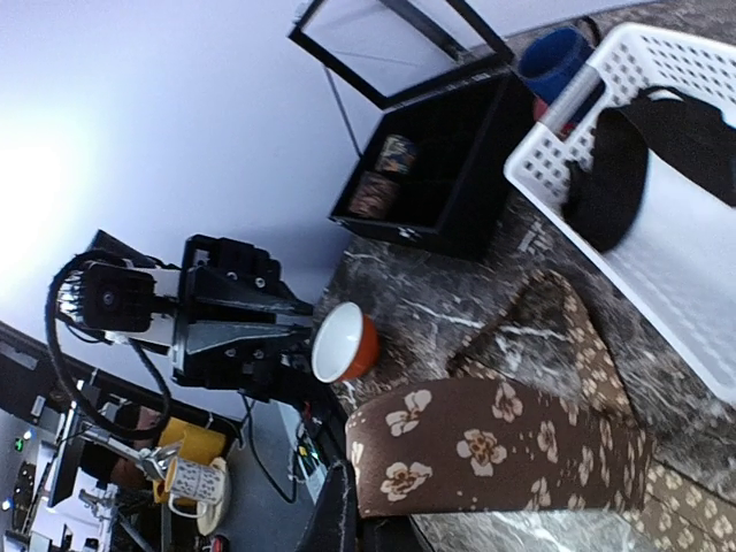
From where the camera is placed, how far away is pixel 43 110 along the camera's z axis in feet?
1.75

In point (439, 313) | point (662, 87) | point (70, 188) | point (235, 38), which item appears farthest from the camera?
point (235, 38)

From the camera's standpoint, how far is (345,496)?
74mm

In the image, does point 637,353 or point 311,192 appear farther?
point 311,192

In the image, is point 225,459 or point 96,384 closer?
point 96,384

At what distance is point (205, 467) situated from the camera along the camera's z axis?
2.510 feet

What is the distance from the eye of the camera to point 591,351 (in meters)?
0.28

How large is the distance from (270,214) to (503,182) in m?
0.47

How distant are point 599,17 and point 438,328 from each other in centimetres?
51.5

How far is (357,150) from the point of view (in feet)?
2.35

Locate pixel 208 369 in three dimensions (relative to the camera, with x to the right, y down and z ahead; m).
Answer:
(-0.094, 0.059, 0.232)

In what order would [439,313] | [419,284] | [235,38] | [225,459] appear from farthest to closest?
[225,459] > [235,38] > [419,284] > [439,313]

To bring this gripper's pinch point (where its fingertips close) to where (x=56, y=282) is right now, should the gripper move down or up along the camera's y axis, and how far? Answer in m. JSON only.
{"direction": "up", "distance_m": 0.049}

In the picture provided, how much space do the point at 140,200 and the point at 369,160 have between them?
0.44 m

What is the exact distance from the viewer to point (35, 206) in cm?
57.5

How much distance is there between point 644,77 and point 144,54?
2.567ft

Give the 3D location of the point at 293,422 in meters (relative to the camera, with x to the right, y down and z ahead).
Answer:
(-0.110, 0.253, 0.647)

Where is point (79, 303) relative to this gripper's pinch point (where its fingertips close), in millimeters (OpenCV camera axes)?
(-140, -39, 71)

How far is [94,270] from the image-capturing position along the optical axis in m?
0.17

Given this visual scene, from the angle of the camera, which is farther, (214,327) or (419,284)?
(419,284)

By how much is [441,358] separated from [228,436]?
65.3cm

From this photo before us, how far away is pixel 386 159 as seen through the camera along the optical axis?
598mm

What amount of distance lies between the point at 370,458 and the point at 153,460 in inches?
38.76

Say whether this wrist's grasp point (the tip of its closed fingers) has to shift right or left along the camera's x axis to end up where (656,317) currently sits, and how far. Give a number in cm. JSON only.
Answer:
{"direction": "right", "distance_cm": 17.1}

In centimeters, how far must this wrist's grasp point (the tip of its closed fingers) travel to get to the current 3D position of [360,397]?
45.5

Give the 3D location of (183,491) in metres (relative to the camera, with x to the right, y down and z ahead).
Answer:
(-0.370, 0.458, 0.700)

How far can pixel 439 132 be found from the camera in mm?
591
